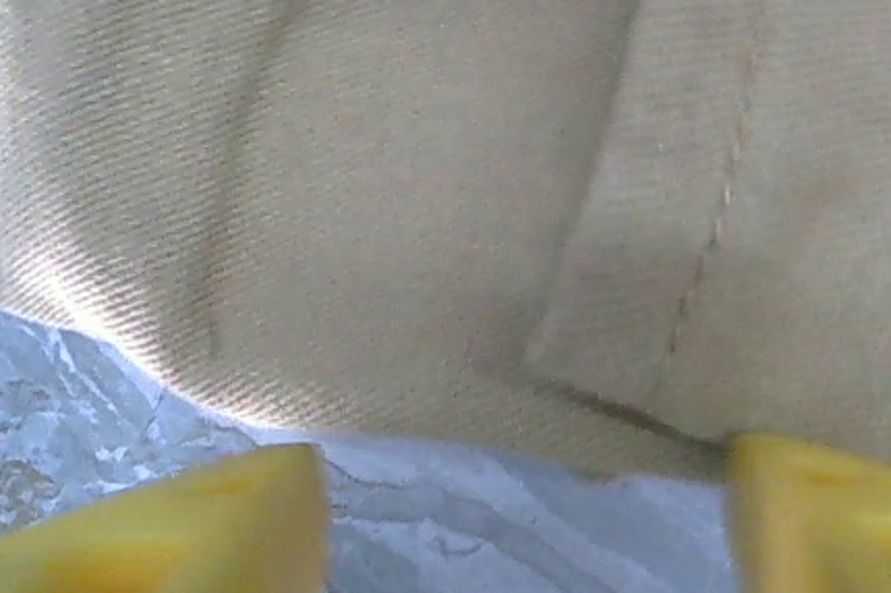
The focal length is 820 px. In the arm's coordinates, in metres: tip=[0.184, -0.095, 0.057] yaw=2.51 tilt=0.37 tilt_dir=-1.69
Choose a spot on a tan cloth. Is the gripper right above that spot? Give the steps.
Tan cloth: at (494, 61)
Spot straight below the gripper: (553, 393)
Error right in the image ≈ -0.010 m
Error up in the image ≈ 0.048 m
Image right, in the arm's axes = (cos(yaw), sin(yaw)) = (cos(2.51), sin(2.51)) = (-0.807, 0.590)
Image up, in the arm's axes = (-sin(yaw), cos(yaw)) = (-0.590, -0.807)
Move = error right * image right + error up * image up = -0.010 * (-0.807, 0.590) + 0.048 * (-0.590, -0.807) = (-0.020, -0.045) m
Target = tip + move = (0.184, -0.095) + (-0.020, -0.045) = (0.164, -0.140) m
Length of the move = sqrt((-0.020)^2 + (-0.045)^2) = 0.049 m
Lined up (within 0.02 m)? 0.049 >= 0.02, so no
